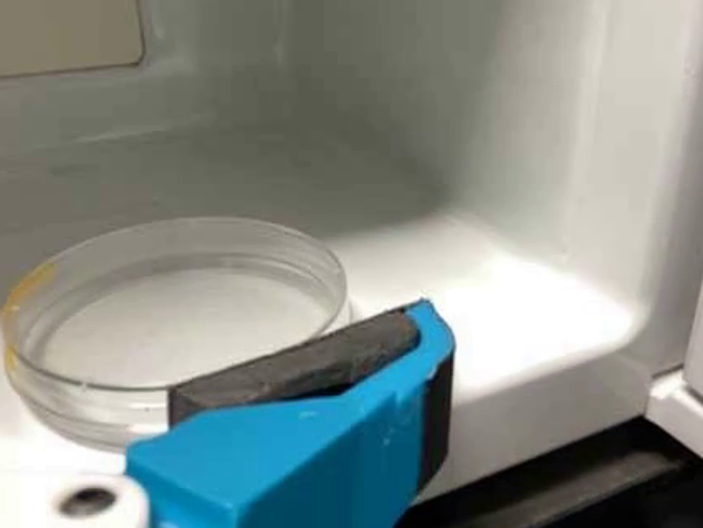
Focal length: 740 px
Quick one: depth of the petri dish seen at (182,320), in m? 0.228 m
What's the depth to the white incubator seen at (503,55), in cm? 25.4 cm
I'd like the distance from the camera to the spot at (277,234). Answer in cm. 25.2 cm
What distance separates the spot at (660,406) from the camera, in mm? 238 mm
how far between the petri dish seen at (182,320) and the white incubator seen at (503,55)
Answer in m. 0.139 m
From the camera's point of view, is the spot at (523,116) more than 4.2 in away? yes
